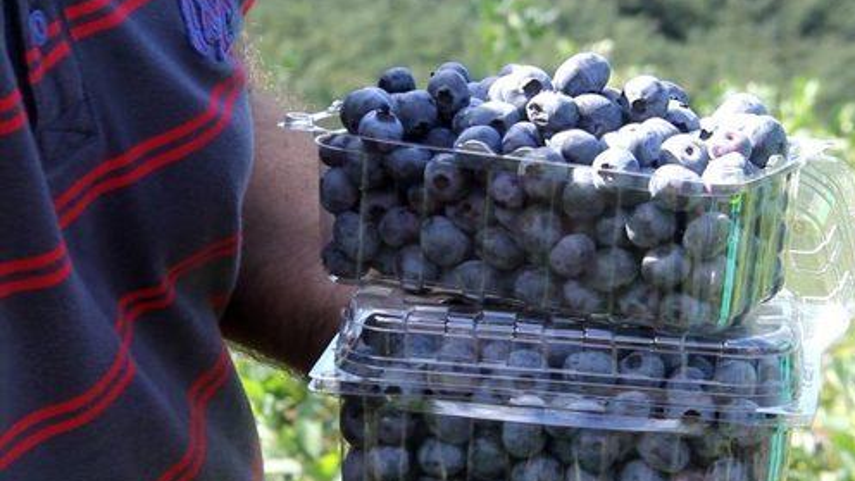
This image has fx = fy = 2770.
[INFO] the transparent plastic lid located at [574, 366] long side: 18.6 centimetres
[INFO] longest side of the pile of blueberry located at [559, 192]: 17.0 centimetres
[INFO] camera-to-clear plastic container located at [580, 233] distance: 102.5 centimetres
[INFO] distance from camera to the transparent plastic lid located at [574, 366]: 104.5 centimetres
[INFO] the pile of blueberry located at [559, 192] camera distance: 102.5 centimetres
